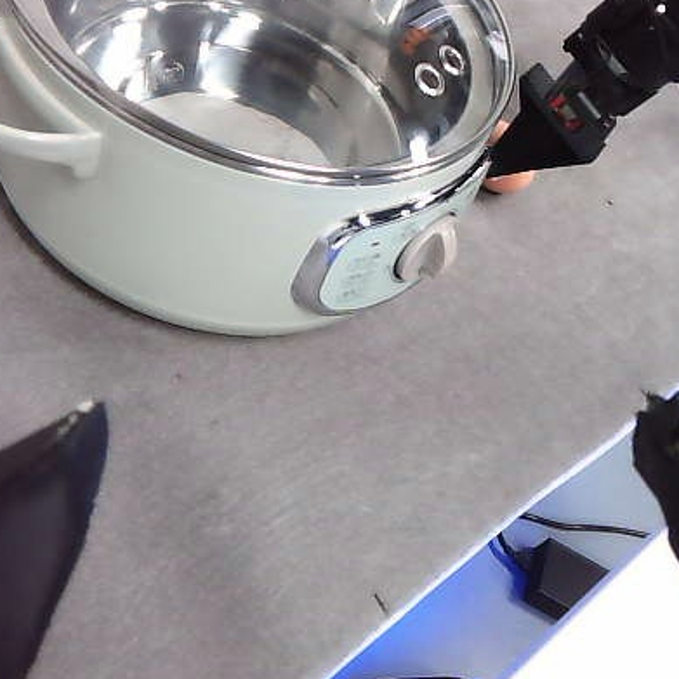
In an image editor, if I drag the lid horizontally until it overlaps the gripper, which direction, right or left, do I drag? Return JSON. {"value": "right"}
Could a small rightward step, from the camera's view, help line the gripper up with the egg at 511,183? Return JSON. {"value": "yes"}
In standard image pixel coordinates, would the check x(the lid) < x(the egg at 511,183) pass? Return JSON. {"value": "yes"}
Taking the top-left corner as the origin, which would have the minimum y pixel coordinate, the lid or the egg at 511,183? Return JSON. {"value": "the lid"}
